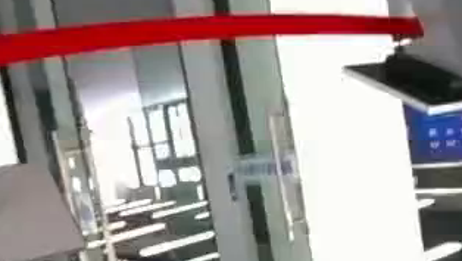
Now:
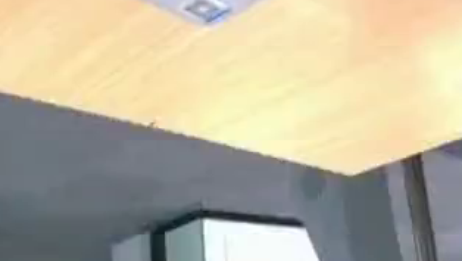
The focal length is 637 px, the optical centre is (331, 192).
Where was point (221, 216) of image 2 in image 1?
out of view
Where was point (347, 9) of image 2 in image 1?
out of view
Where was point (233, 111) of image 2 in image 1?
out of view
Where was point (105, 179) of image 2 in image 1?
out of view
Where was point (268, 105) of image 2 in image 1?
out of view
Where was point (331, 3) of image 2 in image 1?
out of view
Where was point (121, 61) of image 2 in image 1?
out of view
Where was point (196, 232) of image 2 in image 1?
out of view
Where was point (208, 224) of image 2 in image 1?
out of view
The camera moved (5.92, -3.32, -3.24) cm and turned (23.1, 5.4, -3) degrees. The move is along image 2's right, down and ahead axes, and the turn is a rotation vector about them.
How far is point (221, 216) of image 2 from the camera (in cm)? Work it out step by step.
Same point in image 1: out of view, so can't triangulate
Depth ≈ 399.5 cm
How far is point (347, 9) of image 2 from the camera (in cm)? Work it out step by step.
Same point in image 1: out of view, so can't triangulate
Depth ≈ 46.2 cm
